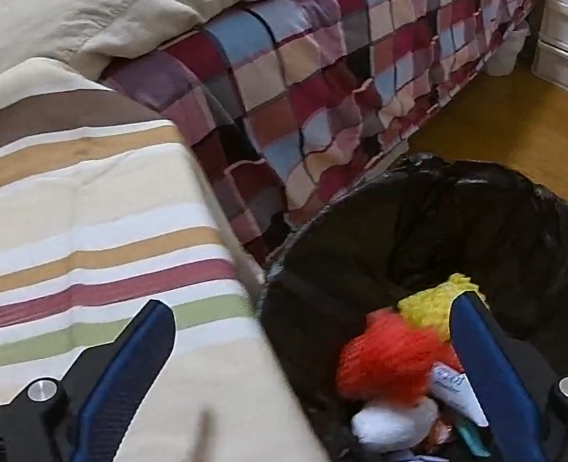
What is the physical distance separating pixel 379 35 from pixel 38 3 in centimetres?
49.8

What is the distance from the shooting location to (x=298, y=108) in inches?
20.87

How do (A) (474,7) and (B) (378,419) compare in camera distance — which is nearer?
(B) (378,419)

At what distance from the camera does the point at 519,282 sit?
1.030 feet

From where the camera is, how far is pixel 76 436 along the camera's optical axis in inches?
2.71

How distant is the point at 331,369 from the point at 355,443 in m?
0.055

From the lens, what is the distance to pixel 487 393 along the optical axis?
0.086 metres

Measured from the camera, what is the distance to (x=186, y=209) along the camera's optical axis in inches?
8.00

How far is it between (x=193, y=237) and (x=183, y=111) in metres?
0.251

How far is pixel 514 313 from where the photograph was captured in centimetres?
31.2

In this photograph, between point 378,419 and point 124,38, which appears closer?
point 378,419

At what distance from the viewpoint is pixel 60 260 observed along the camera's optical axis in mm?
184

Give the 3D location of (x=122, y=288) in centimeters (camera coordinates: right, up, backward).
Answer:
(-7.0, -2.6, -17.2)

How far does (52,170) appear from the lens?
228 millimetres

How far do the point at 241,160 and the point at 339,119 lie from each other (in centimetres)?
19.3

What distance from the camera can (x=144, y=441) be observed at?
4.99 inches

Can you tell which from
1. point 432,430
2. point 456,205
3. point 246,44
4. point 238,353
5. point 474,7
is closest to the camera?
point 238,353

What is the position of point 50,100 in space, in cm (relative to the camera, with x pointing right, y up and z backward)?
(-16.0, 8.5, -24.4)

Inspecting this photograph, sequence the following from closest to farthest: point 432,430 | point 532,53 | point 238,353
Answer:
point 238,353
point 432,430
point 532,53

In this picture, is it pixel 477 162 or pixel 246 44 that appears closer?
pixel 477 162

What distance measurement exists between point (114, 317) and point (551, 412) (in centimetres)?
15.5

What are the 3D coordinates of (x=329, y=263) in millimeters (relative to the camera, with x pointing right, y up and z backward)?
(32, -23, -298)

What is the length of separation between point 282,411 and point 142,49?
346 millimetres
